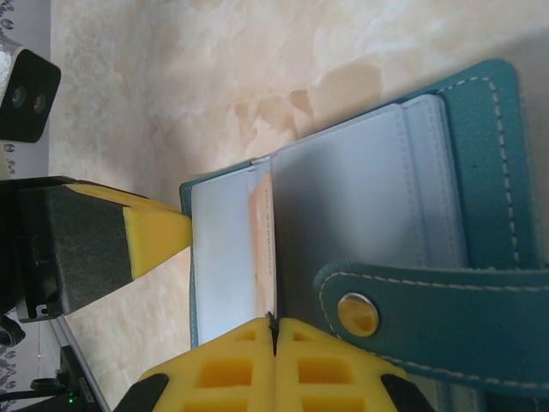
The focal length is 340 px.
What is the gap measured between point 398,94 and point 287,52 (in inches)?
2.10

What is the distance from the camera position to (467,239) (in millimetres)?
76

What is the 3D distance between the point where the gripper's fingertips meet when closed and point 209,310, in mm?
80

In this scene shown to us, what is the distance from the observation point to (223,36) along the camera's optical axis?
0.541ft

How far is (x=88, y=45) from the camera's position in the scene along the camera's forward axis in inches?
13.07

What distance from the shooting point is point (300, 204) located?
11.4cm

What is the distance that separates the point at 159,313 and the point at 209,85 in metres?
0.152

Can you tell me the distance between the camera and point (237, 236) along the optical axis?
5.88 inches

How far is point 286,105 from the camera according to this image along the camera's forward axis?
0.442 ft

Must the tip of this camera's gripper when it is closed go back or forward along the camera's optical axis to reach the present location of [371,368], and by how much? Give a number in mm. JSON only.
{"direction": "back", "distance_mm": 28}

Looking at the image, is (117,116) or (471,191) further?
(117,116)

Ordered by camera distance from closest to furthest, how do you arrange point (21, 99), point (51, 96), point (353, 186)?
point (353, 186) → point (21, 99) → point (51, 96)

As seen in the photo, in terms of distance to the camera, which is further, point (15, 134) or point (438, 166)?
point (15, 134)

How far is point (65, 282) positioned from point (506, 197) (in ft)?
0.555

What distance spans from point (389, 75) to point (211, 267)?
114mm

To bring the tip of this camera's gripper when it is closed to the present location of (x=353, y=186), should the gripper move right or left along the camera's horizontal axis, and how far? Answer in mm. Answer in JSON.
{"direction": "right", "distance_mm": 22}

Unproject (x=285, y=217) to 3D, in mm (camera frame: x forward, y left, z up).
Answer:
(120, -4, -3)

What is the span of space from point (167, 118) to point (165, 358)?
157mm

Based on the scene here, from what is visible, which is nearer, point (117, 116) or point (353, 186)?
point (353, 186)

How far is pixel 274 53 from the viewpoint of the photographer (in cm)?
13.9

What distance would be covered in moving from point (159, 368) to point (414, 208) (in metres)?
0.068

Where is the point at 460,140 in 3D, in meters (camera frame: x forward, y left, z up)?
(0.076, -0.042, 0.016)

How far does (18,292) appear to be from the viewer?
0.154m

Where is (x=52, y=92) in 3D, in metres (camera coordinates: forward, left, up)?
(0.175, 0.116, 0.062)

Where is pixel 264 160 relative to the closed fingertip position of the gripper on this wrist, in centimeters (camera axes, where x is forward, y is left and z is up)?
(4.8, 0.5, 5.6)

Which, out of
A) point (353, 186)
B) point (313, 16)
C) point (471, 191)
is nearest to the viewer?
point (471, 191)

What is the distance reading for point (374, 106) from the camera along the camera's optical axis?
0.348 feet
